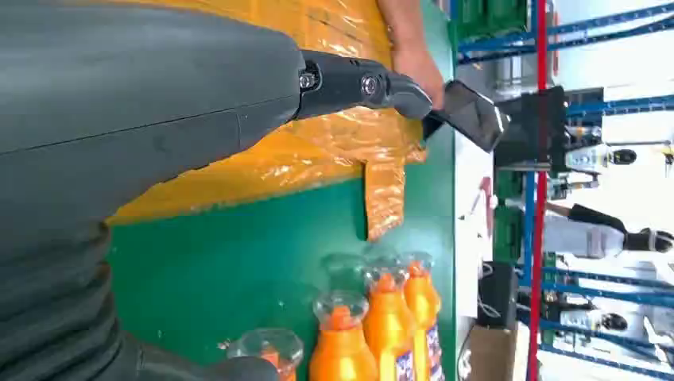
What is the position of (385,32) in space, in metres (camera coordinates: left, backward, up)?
(-0.068, -0.525, 0.247)

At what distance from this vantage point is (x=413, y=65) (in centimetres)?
53.1

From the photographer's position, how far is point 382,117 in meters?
0.518

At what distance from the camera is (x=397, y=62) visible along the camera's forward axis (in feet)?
1.742

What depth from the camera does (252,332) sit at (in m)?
0.313

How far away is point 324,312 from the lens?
0.380 meters

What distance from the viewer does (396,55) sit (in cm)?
53.0

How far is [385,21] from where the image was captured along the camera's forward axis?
518 mm

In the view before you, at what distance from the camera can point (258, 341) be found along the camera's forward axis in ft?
1.010
